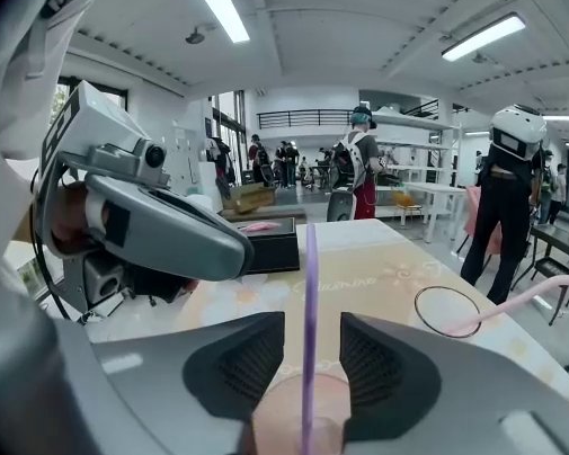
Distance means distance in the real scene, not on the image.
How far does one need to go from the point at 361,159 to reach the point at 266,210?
8.113 ft

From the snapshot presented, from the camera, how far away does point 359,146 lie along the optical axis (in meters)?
1.296

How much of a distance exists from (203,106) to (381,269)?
16.174 feet

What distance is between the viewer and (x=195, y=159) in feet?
9.135

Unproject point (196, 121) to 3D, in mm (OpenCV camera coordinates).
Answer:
(-2041, -2354, 3357)

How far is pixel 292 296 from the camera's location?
1.064ft

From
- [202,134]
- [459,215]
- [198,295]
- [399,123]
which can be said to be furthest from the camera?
[202,134]

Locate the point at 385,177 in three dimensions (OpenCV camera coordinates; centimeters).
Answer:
(176.1, -90.9, 259.0)

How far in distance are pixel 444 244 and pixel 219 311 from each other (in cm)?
264.5

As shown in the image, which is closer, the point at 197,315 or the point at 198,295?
the point at 197,315

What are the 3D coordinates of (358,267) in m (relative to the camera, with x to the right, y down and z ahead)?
(0.177, 0.097, 0.375)

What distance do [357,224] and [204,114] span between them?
4637 mm

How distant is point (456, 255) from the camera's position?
1.433 meters

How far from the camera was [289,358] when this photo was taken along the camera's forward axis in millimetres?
204

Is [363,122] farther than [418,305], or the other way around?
[363,122]

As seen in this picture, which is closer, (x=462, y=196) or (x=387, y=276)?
(x=387, y=276)

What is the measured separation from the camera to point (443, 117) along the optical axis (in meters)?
2.248

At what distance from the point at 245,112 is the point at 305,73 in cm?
477.9

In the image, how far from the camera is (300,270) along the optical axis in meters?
0.399

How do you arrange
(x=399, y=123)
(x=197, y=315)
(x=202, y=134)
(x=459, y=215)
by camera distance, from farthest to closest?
1. (x=202, y=134)
2. (x=399, y=123)
3. (x=459, y=215)
4. (x=197, y=315)

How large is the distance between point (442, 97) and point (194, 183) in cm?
530.0

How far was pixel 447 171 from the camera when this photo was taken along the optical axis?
2448 millimetres

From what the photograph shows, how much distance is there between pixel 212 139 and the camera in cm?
364.9
